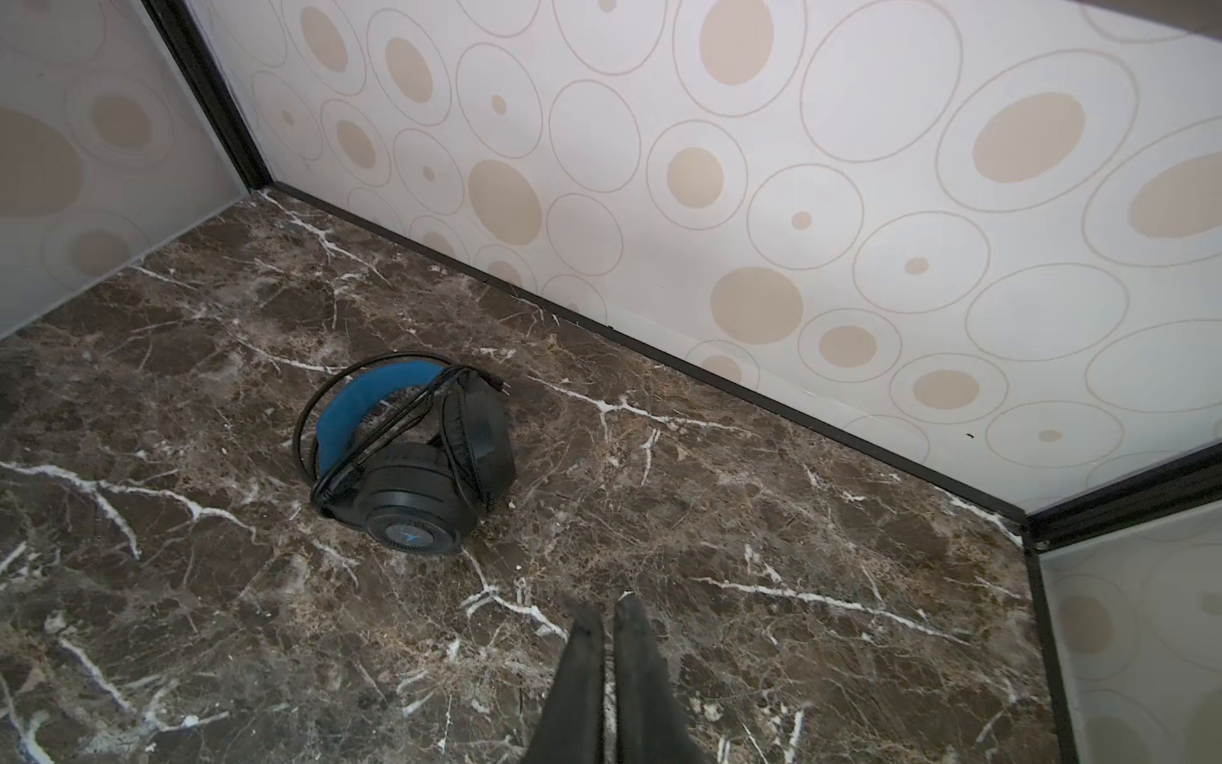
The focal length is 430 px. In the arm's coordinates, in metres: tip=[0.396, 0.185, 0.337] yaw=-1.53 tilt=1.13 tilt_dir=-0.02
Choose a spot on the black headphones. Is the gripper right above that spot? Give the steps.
Black headphones: at (409, 491)
Spot straight below the gripper: (553, 701)
Gap right in the image ≈ -0.122 m
Gap up in the image ≈ 0.119 m
Image right, in the arm's axes = (cos(yaw), sin(yaw)) = (cos(-1.53), sin(-1.53)) = (0.041, -0.999)
Image up, in the arm's axes = (-sin(yaw), cos(yaw)) = (0.999, 0.041)
Move = gap right × image right + gap up × image up = -0.122 × (0.041, -0.999) + 0.119 × (0.999, 0.041) = (0.114, 0.127) m
New position = tip + move = (0.396, 0.185) + (0.114, 0.127) = (0.510, 0.312) m
Distance to move = √(0.114² + 0.127²) = 0.171 m
Lined up (within 0.02 m)? 0.171 ≥ 0.02, so no
